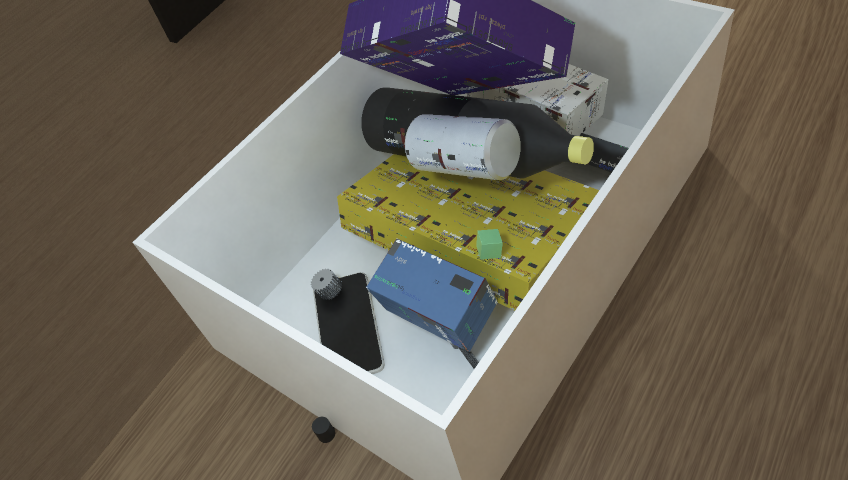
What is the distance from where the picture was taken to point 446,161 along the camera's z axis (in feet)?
2.59

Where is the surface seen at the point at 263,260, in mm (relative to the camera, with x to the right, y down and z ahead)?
(-206, 26, 915)

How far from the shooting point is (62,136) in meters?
2.71

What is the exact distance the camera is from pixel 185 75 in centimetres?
283.3

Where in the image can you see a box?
[460,41]

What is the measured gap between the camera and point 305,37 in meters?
2.86

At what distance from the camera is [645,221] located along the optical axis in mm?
852

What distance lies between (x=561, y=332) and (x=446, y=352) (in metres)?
0.17

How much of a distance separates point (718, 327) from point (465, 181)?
0.35 m

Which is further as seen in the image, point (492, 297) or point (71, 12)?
point (71, 12)

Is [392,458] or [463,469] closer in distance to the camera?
[463,469]

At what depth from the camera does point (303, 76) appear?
8.861 feet

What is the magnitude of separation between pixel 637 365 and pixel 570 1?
18.88 inches

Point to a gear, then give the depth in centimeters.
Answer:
(326, 284), 89.7 centimeters

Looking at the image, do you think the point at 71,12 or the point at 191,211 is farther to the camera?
the point at 71,12

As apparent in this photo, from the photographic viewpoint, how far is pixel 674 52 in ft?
2.96

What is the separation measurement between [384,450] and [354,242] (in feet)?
1.07

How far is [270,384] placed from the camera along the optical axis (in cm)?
86.0

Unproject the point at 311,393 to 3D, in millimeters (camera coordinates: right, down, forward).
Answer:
(-120, 163, 757)
